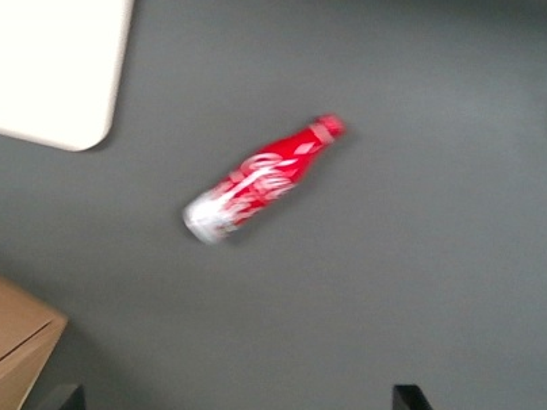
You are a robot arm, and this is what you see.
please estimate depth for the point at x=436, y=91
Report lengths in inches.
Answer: 22.7 in
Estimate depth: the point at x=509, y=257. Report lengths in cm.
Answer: 60.4 cm
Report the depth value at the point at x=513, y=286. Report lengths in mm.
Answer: 609 mm
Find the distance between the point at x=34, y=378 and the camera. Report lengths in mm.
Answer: 629 mm
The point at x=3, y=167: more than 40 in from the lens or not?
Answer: no
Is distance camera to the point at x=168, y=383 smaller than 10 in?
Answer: no
